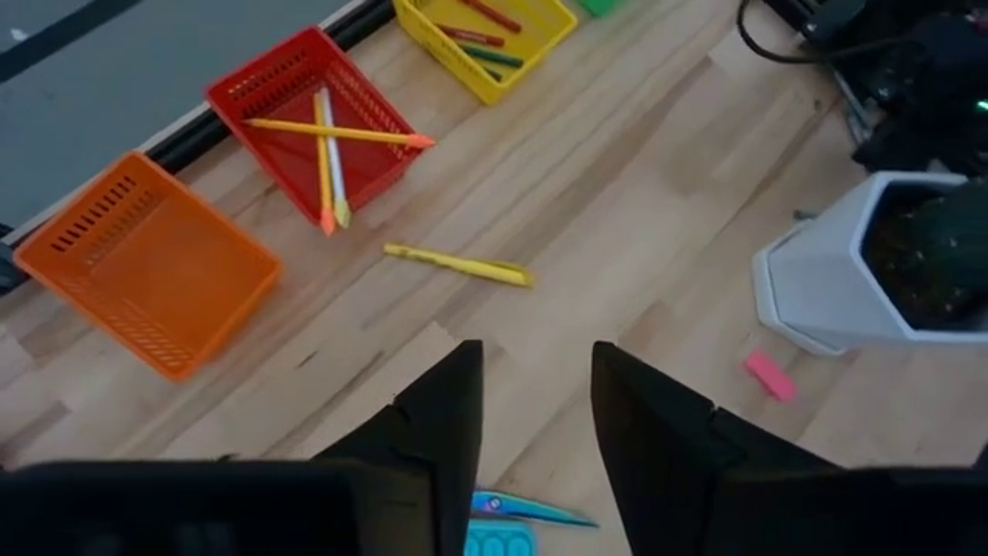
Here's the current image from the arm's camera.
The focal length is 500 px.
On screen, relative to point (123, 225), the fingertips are lower.
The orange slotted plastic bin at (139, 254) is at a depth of 414 mm.
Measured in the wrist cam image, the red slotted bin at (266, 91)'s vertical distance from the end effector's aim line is 64 mm up.
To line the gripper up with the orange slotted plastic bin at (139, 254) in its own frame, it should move 311 mm to the left and 64 mm down.
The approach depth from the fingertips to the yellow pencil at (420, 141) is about 323 mm.
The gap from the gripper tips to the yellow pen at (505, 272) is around 343 mm.
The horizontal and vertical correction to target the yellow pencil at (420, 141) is 74 mm to the left and 25 mm up.
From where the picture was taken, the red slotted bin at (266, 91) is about 439 mm away.
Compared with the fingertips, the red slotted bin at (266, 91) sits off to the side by 216 mm to the left.
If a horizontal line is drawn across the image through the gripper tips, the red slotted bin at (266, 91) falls above it.
